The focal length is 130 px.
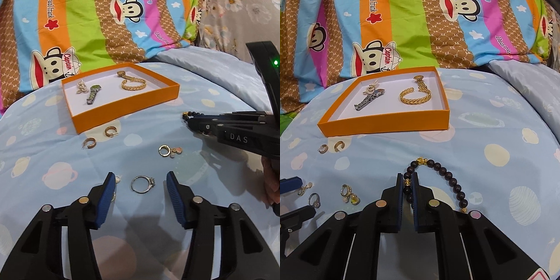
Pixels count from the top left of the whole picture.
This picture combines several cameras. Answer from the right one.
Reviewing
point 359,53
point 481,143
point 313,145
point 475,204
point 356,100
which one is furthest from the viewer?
point 359,53

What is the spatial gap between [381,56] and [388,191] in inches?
20.54

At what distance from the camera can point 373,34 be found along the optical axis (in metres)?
0.398

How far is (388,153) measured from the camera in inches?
6.22

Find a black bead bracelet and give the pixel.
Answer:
(447, 174)

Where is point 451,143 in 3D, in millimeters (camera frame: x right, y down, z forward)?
(40, 4, 163)

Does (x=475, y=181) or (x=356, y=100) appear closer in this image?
(x=475, y=181)

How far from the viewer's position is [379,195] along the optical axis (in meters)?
0.121

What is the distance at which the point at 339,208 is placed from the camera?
0.360ft

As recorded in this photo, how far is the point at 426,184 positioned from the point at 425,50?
49.7 centimetres

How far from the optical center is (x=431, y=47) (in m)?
0.431

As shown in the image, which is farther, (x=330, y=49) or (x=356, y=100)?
(x=330, y=49)

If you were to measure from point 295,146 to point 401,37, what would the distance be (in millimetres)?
511

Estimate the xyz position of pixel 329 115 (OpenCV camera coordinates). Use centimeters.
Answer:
(-16.6, -4.8, 20.3)

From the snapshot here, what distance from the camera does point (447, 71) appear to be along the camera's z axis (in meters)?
0.362

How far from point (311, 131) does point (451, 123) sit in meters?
0.275

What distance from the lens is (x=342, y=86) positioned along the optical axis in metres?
0.355

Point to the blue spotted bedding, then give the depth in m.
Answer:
(504, 138), 0.161 m

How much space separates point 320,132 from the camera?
0.207 meters
